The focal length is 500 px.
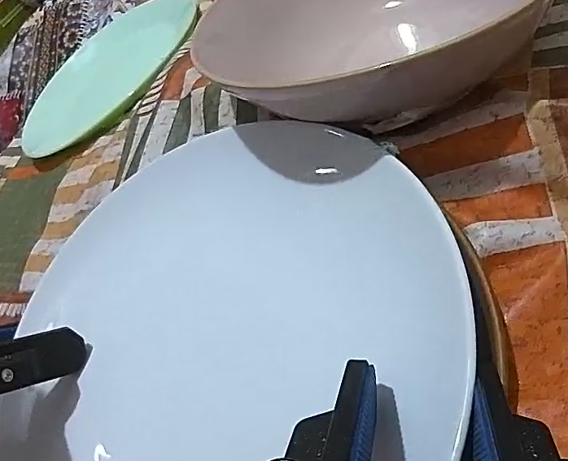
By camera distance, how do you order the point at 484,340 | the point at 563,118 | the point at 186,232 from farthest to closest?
the point at 186,232 → the point at 563,118 → the point at 484,340

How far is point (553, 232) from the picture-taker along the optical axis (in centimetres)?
13.9

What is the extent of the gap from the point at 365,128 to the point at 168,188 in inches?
3.30

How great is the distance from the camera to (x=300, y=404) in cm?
13.4

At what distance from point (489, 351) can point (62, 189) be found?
290 mm

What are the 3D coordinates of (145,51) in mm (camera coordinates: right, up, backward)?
(-120, 144, -386)

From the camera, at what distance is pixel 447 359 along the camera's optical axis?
0.359 ft

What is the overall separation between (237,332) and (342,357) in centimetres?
4.0

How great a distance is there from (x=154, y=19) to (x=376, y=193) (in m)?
0.35

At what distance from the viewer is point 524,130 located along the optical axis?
0.14 m

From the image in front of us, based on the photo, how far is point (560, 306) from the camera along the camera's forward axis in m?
0.13

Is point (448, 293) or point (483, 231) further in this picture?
point (483, 231)

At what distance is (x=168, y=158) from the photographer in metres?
0.21

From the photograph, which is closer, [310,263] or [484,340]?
[484,340]

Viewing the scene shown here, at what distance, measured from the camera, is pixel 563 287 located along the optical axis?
0.427 ft

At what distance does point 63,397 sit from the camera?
0.18m

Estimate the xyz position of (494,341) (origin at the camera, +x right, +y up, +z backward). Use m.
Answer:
(0.053, -0.029, -0.118)

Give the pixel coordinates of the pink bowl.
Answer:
(389, 3)
